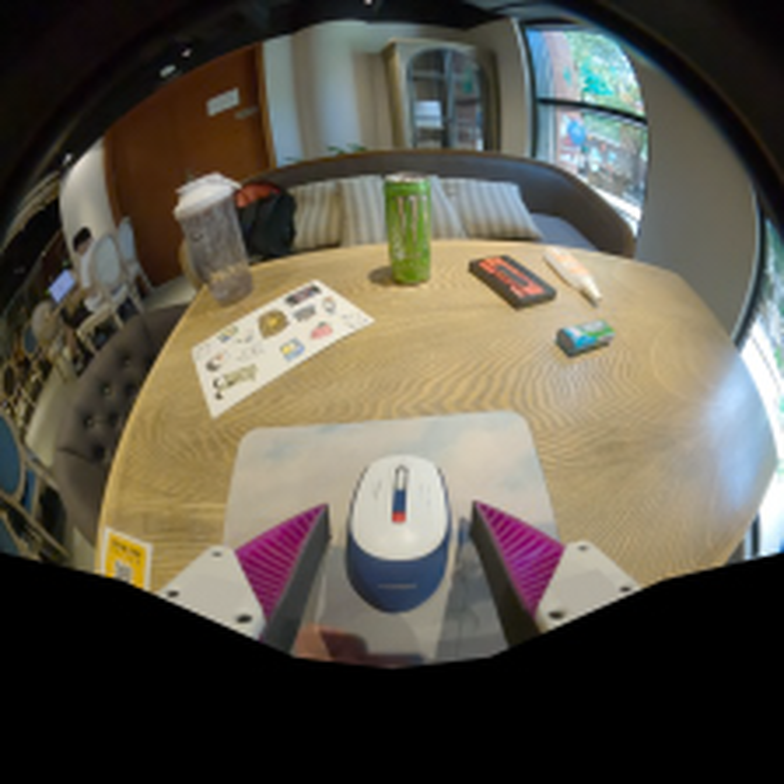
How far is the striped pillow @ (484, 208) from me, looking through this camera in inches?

39.4 inches

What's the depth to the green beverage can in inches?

12.1 inches

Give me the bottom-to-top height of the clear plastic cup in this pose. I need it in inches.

8.0 inches

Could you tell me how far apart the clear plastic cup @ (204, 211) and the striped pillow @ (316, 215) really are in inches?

36.3 inches

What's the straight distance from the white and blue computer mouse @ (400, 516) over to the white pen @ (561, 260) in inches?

18.3 inches

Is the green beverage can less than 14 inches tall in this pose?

yes

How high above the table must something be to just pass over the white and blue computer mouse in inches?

1.8 inches

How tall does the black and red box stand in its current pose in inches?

0.7 inches

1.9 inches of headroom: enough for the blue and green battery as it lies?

yes

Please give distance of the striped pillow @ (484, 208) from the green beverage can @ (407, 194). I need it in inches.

35.8 inches

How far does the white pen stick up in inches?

1.0 inches

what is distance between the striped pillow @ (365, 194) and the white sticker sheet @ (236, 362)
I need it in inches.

39.6 inches

